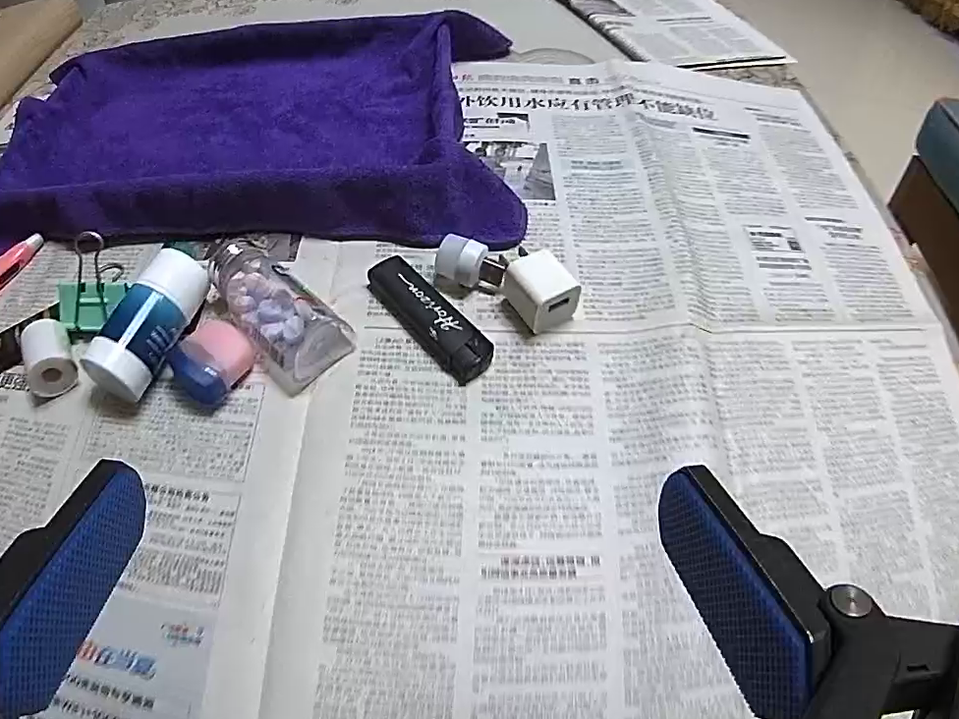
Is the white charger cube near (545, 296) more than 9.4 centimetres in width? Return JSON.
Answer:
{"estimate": false}
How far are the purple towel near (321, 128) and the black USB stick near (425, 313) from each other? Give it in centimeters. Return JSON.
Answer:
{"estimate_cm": 18.3}
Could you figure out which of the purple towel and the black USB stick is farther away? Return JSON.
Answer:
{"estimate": "purple towel"}
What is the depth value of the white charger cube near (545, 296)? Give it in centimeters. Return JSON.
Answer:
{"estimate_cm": 27.6}
